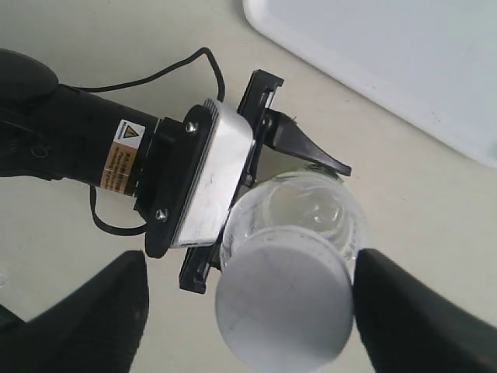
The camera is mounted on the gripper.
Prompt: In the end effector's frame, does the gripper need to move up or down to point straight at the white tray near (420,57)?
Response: The gripper should go up.

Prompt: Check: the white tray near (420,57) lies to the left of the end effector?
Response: nope

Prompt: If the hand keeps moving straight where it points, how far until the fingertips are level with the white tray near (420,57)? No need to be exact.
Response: 22 cm along the approach axis.

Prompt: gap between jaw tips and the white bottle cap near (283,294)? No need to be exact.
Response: My estimate: 2 cm.

